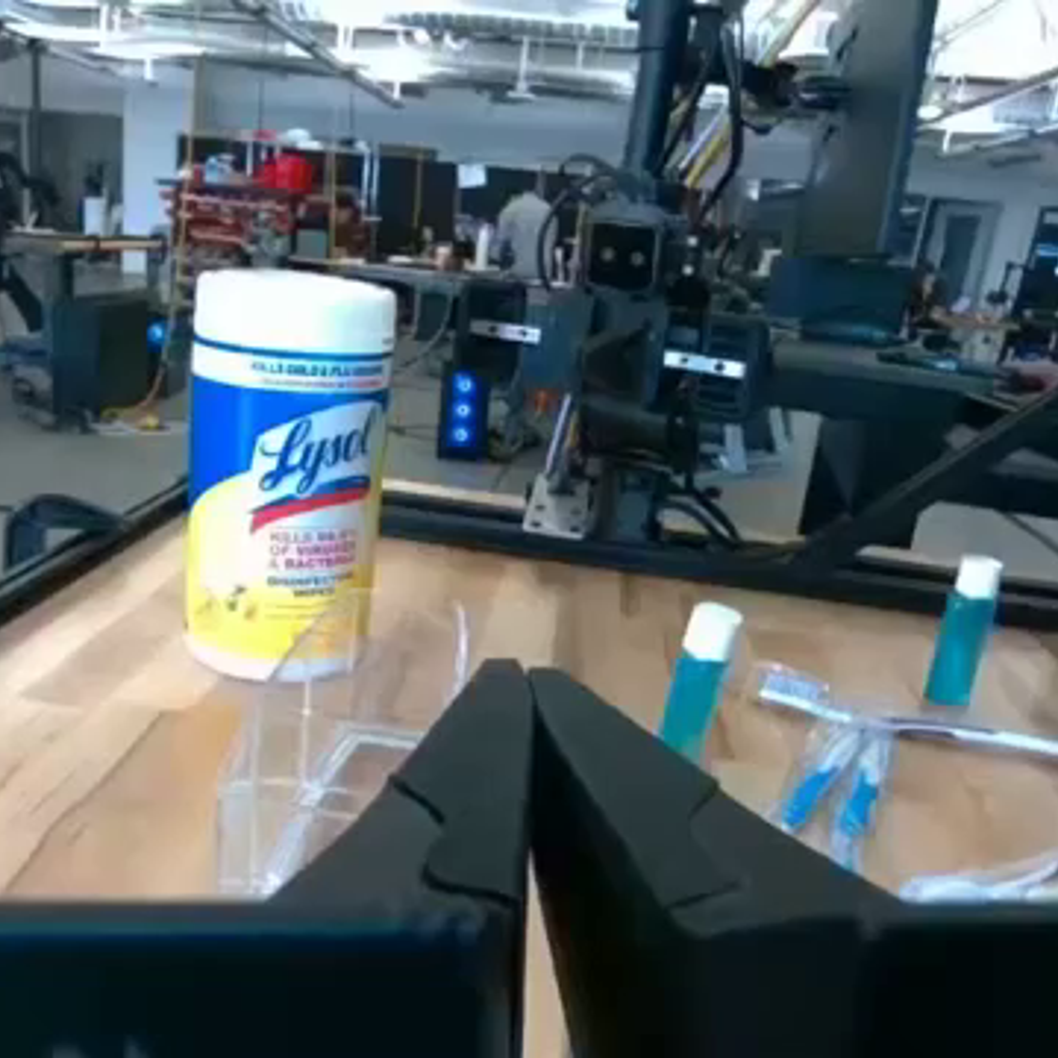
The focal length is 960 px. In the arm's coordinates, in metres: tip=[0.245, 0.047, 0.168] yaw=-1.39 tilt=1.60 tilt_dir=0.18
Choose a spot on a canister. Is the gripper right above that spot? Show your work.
Canister: at (289, 474)
Going straight down, the gripper lands: below the image
Gap right in the image ~ -0.078 m
Gap up in the image ~ 0.380 m
Image right, in the arm's axes = (cos(yaw), sin(yaw)) = (cos(-1.39), sin(-1.39)) = (0.180, -0.984)
Image up, in the arm's axes = (-sin(yaw), cos(yaw)) = (0.984, 0.180)
Move = gap right * image right + gap up * image up = -0.078 * (0.180, -0.984) + 0.380 * (0.984, 0.180) = (0.360, 0.145) m
New position = tip + move = (0.245, 0.047) + (0.360, 0.145) = (0.605, 0.192) m
Distance to move = sqrt(0.360**2 + 0.145**2) = 0.388 m
Lined up (within 0.02 m)? 0.388 >= 0.02, so no
